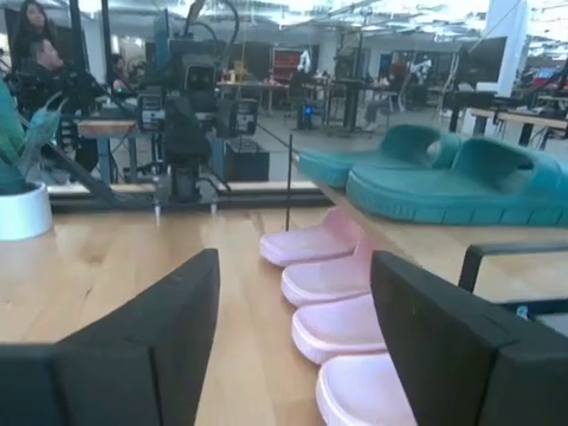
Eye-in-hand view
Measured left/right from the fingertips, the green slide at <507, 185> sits 8in right.
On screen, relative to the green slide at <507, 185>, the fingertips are lower.
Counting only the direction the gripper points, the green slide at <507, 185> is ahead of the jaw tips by 9in.
